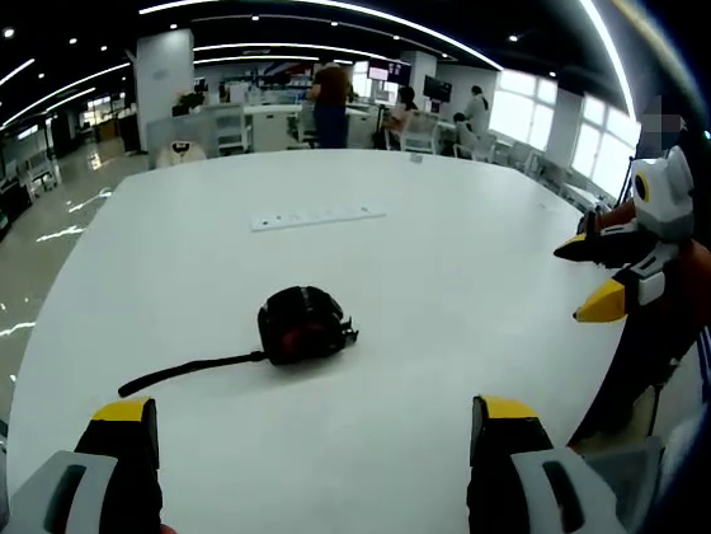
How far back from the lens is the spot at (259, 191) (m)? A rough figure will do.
Approx. 0.63 m
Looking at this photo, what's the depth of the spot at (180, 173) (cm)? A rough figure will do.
Approx. 72 cm
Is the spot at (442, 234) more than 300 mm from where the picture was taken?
Yes
